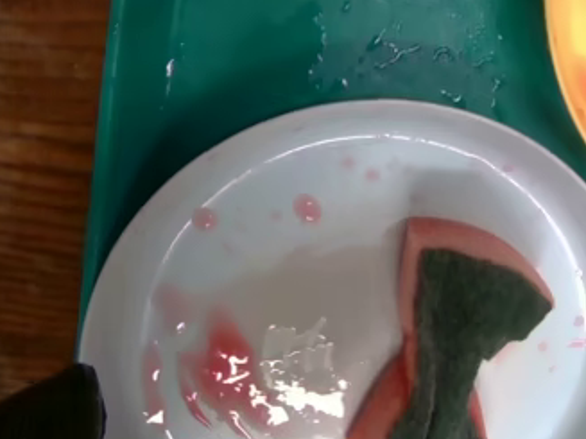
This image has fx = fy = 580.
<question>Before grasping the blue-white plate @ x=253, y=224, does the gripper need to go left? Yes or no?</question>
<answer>Yes</answer>
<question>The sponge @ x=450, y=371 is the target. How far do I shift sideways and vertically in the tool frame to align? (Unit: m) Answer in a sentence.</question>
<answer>To center the sponge @ x=450, y=371 on the tool axis, the gripper moves 0.022 m to the right and 0.058 m down.</answer>
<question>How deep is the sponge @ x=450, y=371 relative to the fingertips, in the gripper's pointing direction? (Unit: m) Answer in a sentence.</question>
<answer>Along where the gripper points, the separation between its tips and the sponge @ x=450, y=371 is 0.067 m.</answer>
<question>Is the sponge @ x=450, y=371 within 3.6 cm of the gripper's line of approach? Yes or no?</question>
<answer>No</answer>
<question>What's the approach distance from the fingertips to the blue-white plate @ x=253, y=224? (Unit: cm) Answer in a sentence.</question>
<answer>Depth-wise, along the approach, the blue-white plate @ x=253, y=224 lies in front of the fingers by 9.7 cm.</answer>
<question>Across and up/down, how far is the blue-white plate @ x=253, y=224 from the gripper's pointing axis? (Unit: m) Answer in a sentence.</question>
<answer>The in-plane displacement from the gripper axis to the blue-white plate @ x=253, y=224 amounts to 0.041 m to the left and 0.022 m down.</answer>
